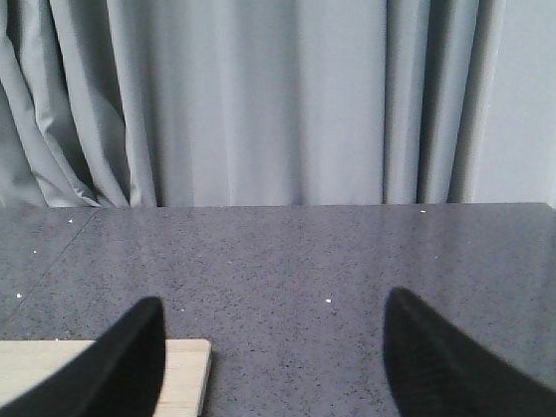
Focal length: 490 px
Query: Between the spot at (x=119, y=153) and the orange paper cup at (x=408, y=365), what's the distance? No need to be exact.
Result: I'd need a view that shows the orange paper cup, and this one doesn't.
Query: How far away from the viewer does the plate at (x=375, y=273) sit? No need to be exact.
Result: There isn't a plate in this view.
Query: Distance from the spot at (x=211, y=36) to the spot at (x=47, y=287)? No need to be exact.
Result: Somewhere around 373 millimetres.
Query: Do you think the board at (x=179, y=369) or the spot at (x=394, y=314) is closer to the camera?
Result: That would be the spot at (x=394, y=314).
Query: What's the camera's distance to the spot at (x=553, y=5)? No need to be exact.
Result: Roughly 610 millimetres.
